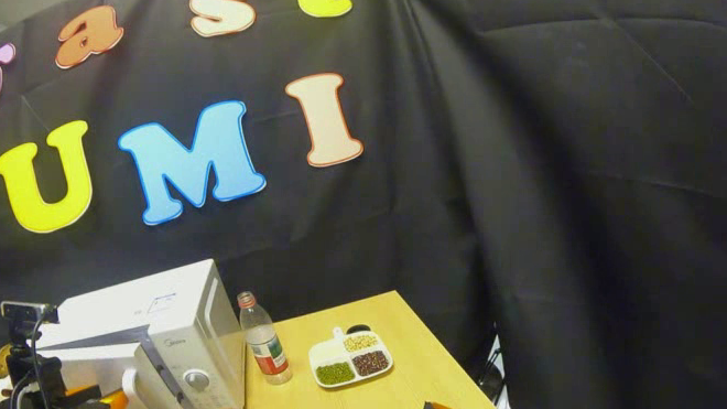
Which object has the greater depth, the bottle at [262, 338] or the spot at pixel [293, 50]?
the spot at pixel [293, 50]
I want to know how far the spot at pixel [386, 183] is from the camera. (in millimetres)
about 980 millimetres
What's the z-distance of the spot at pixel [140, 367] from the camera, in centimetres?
about 37.7 centimetres
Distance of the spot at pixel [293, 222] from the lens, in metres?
about 0.896 metres
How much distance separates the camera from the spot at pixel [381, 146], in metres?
about 0.971 metres
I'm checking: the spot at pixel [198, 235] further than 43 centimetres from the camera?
yes
